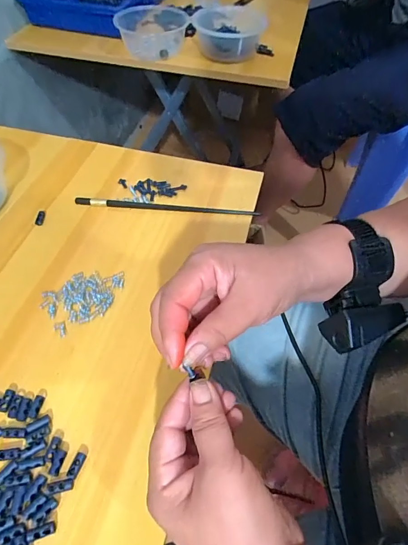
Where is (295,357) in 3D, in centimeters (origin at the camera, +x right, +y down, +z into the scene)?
(10.3, 9.6, 40.7)

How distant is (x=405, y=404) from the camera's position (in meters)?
0.24

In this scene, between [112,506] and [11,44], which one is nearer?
[112,506]

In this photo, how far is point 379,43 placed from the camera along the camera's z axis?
2.321 feet

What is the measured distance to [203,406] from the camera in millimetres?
223

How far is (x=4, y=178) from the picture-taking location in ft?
1.51

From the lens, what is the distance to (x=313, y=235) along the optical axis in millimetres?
276

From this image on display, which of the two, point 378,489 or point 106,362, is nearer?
point 378,489

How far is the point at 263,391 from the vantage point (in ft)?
1.41

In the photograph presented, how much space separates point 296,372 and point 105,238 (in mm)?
269

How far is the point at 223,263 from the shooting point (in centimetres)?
24.0

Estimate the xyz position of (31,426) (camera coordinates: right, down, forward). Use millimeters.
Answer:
(-140, 125, 291)

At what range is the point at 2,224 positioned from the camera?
1.389 feet

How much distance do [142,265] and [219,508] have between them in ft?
0.86

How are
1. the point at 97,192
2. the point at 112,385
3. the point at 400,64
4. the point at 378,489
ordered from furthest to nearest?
1. the point at 400,64
2. the point at 97,192
3. the point at 112,385
4. the point at 378,489

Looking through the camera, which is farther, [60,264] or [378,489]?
[60,264]

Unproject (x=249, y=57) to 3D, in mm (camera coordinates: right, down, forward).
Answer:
(88, -419, 713)

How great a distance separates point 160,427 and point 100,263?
0.732 ft

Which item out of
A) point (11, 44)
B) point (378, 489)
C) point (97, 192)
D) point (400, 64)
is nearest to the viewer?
point (378, 489)

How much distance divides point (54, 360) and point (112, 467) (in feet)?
0.35

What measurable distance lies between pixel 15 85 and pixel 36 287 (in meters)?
0.59

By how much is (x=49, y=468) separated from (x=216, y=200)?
1.116ft

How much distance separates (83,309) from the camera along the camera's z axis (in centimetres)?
36.1
